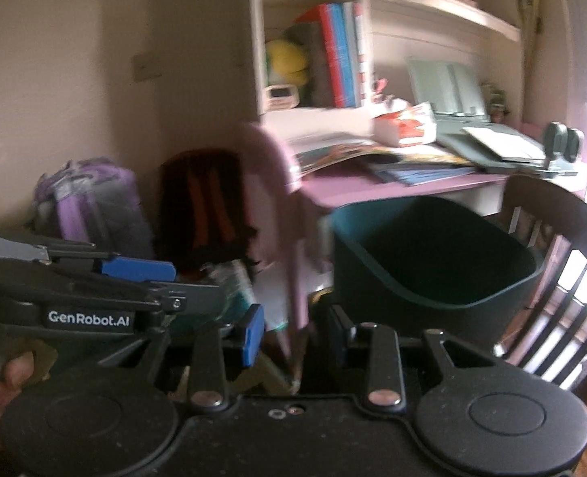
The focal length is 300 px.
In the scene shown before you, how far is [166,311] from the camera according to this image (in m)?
0.14

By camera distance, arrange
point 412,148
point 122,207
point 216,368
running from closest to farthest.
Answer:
point 216,368, point 412,148, point 122,207

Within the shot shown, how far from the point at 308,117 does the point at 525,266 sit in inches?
23.11

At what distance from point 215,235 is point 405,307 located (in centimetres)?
71.3

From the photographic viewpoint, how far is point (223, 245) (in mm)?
879

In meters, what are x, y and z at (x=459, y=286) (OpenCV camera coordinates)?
(0.248, 0.071, 0.400)

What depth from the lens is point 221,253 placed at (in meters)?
0.89

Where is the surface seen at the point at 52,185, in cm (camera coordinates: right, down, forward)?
(-61.1, -13.6, 57.8)

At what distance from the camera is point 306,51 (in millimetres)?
668

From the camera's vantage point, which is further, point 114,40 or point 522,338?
point 114,40

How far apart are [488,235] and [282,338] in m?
0.62

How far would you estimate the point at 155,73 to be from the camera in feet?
2.35

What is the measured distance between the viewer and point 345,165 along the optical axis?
0.54 meters

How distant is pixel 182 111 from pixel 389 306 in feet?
2.64

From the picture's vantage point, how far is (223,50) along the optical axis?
2.435ft

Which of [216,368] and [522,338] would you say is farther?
[522,338]

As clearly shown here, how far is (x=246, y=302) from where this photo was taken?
788 millimetres

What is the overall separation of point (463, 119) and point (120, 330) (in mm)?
1060

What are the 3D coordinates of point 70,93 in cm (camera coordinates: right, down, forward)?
(-67.4, -43.9, 64.5)

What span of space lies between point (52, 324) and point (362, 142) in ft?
1.87

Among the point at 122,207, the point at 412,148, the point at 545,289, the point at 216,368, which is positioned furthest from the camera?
the point at 122,207

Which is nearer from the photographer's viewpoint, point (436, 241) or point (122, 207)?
point (436, 241)

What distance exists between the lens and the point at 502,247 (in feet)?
1.08
